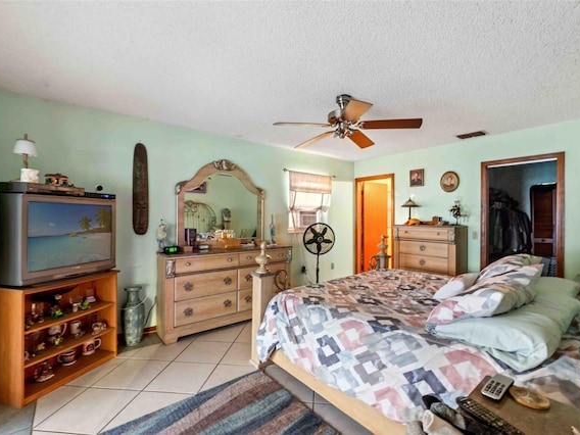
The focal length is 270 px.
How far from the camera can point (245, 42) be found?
5.26ft

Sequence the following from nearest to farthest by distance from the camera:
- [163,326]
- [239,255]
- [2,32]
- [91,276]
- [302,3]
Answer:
[302,3] → [2,32] → [91,276] → [163,326] → [239,255]

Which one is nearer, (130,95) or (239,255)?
(130,95)

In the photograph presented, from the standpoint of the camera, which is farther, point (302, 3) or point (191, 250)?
point (191, 250)

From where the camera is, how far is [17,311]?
1.84 m

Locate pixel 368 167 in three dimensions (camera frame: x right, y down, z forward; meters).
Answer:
(1.40, -0.88, 4.79)

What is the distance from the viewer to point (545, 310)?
1.33m

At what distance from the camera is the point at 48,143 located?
2.50 m

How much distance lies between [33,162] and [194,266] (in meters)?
1.65

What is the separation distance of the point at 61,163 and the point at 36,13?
1493 mm

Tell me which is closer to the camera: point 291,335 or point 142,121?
point 291,335

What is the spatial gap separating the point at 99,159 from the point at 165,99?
966 millimetres

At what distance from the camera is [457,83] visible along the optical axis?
200 centimetres

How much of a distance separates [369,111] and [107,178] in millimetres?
2658

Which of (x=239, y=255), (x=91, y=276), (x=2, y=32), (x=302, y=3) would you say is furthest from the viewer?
(x=239, y=255)

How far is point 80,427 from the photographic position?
1.67 metres

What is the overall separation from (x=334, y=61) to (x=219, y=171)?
6.90ft

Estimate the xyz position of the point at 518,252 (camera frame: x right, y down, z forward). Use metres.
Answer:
(2.72, 0.42, 3.16)

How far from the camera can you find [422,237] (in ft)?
11.7

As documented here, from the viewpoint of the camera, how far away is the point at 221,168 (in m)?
3.46

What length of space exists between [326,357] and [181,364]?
4.65 ft

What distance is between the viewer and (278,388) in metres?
2.01

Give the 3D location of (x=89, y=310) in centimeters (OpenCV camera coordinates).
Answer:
(-166, 77, 230)
